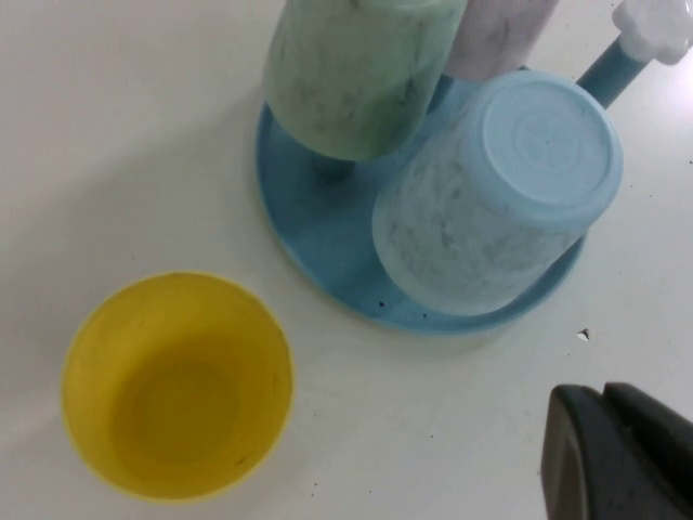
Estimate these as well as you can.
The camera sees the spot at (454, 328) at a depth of 35.5 centimetres.
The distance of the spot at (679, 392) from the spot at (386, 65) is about 25.7 centimetres.
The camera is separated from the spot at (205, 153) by 37.0 centimetres.
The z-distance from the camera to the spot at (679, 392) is 37.4 centimetres.
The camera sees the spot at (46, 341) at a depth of 31.9 centimetres.
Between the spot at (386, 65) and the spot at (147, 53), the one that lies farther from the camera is the spot at (147, 53).
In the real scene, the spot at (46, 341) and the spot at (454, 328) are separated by 20.7 centimetres, point to point.
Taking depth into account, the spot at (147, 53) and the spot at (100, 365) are 21.0 centimetres apart.
